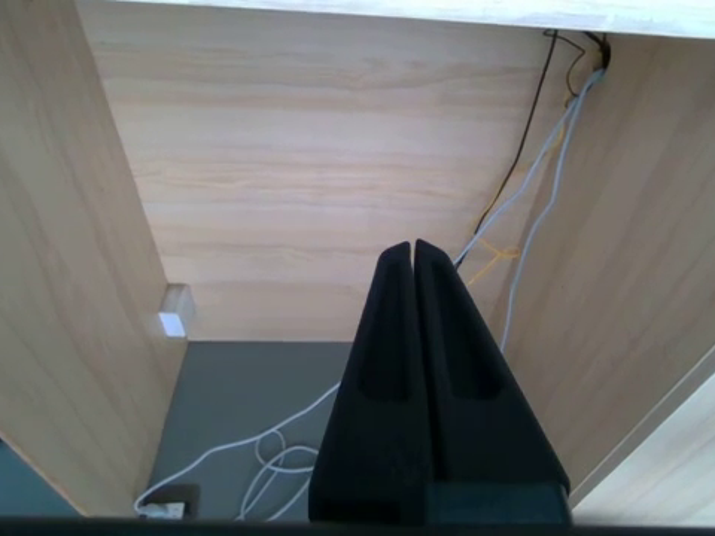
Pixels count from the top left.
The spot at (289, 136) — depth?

84.8 cm.

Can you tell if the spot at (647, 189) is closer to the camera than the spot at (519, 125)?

Yes.

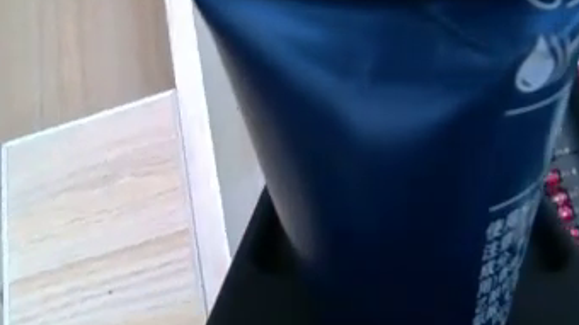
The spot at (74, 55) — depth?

104.1 cm.

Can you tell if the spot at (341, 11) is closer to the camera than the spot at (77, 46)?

Yes.

